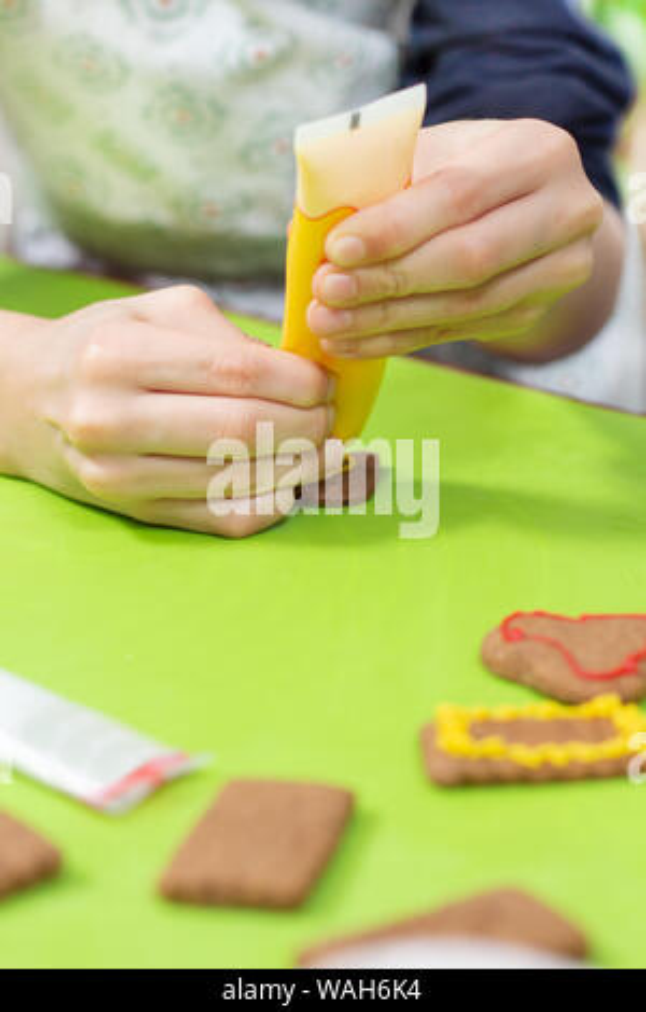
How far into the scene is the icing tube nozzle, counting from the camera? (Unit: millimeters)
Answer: 598 mm
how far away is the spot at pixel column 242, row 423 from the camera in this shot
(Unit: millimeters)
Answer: 634 mm
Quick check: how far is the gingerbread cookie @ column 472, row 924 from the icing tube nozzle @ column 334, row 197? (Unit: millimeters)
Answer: 249 mm
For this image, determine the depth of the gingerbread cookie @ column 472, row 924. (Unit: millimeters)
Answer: 469 mm
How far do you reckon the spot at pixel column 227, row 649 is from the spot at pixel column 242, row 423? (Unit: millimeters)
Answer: 93 mm
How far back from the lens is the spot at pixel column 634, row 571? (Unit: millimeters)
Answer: 633 mm
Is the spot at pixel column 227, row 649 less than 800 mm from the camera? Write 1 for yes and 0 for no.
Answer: 1
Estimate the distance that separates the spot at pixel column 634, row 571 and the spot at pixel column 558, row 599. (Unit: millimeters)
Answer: 35 mm
